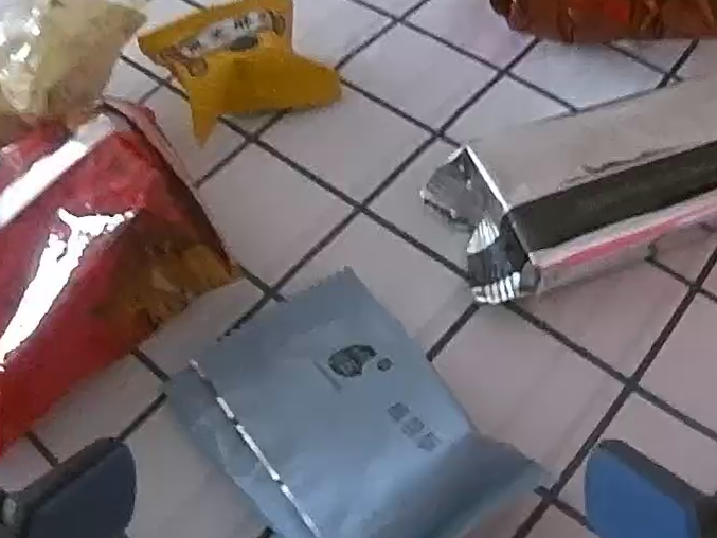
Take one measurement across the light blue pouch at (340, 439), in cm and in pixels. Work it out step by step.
Real span ≈ 5.3 cm
Edges: (255, 508), (432, 367)
Apparent span = √((432 − 255)² + (508 − 367)²) = 226 px
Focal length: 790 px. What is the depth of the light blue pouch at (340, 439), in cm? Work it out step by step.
Depth = focal length × real span ÷ apparent span = 790 × 5.3 ÷ 226 = 18.5 cm
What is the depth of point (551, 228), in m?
0.203
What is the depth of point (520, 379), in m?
0.202
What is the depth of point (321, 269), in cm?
22.5
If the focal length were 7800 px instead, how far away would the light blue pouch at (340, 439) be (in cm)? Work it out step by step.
Depth = focal length × real span ÷ apparent span = 7800 × 5.3 ÷ 226 = 182.9 cm
